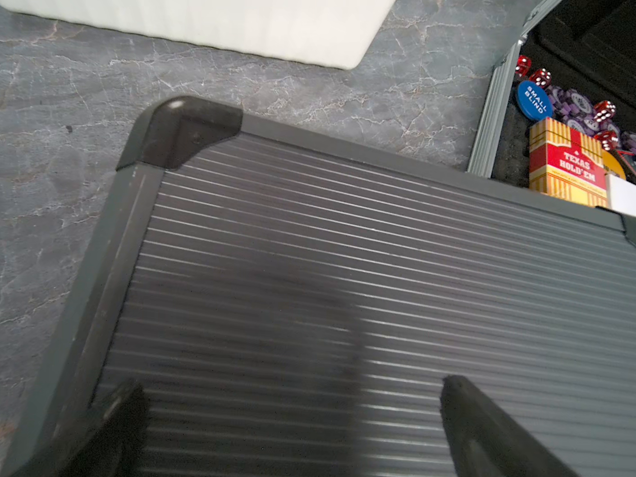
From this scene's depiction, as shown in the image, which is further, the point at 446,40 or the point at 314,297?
the point at 446,40

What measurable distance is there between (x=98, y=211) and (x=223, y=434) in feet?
0.567

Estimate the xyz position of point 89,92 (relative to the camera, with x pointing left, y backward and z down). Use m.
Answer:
(0.181, -0.220, -0.109)

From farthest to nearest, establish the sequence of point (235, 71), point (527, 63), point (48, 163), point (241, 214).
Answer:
point (527, 63) > point (235, 71) > point (48, 163) > point (241, 214)

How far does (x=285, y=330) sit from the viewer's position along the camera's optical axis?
5.05 inches

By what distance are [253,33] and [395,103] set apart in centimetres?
15.2

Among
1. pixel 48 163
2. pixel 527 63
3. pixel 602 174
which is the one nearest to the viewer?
pixel 48 163

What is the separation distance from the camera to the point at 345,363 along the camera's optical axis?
133 millimetres

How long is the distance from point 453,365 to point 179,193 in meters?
0.144

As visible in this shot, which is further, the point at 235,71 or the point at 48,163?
the point at 235,71

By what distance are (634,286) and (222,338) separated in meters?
0.237

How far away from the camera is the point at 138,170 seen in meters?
0.122

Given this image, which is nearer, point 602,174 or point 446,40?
point 602,174

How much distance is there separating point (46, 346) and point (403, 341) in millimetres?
207

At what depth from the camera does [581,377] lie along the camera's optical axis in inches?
6.54

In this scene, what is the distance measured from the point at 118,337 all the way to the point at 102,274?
0.074ft

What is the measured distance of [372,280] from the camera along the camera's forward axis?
14.7cm

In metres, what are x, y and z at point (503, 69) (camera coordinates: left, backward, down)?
(-0.206, -0.352, -0.179)

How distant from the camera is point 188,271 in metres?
0.121

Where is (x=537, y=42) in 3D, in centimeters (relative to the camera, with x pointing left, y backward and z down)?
(-24.3, -35.2, -20.6)

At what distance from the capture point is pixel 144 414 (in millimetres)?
97

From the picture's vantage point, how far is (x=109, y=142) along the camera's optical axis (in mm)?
215

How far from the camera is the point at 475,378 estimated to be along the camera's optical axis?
14.9 centimetres
